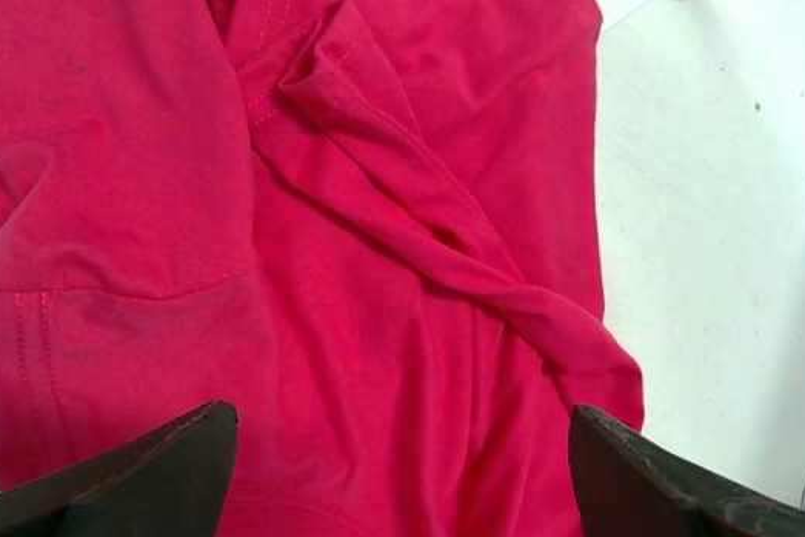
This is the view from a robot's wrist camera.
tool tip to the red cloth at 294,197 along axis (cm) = 12.9
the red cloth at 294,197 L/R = left
